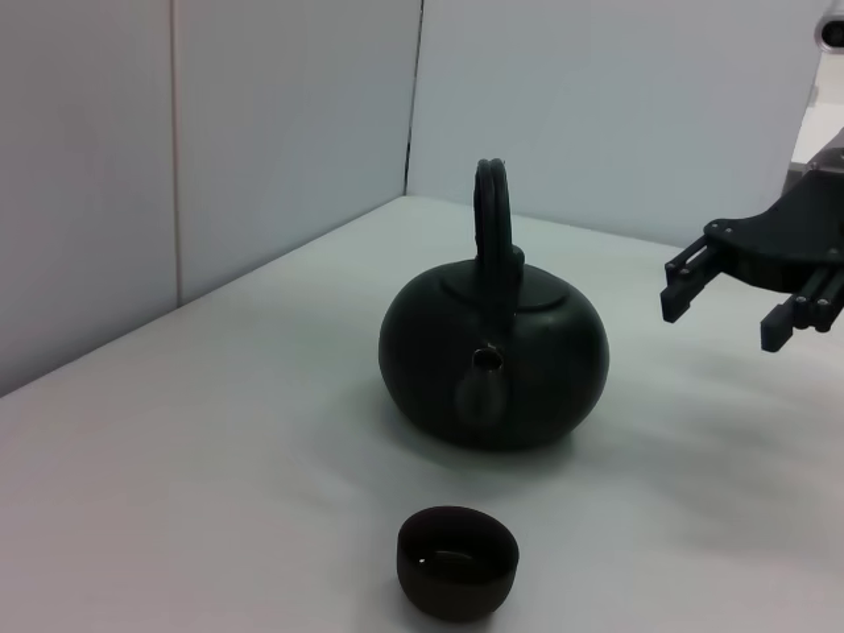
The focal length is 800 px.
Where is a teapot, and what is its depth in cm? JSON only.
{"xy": [493, 350], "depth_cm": 40.8}
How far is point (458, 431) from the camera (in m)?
0.43
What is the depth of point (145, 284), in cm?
56.6
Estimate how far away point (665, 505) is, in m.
0.42
